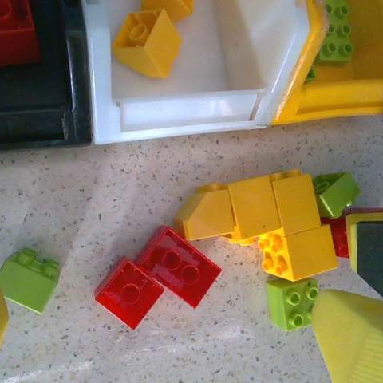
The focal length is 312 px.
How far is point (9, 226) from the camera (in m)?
0.199
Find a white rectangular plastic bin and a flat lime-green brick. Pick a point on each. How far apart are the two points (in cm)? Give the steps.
White rectangular plastic bin: pixel (178, 111), depth ≈ 18.8 cm
Flat lime-green brick: pixel (27, 279), depth ≈ 17.1 cm
Difference in the image plane ≈ 12.9 cm
Depth difference = 18.8 − 17.1 = 1.7 cm
Straight-line distance = √(difference in the image plane² + depth difference²) = √(12.9² + 1.7²) = 13.0 cm
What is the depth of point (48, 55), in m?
0.207
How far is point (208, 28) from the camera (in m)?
0.237
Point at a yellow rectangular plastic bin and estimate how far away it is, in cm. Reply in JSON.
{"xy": [346, 96], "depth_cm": 21.7}
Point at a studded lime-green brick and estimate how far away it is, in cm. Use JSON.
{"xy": [291, 303], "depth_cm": 22.0}
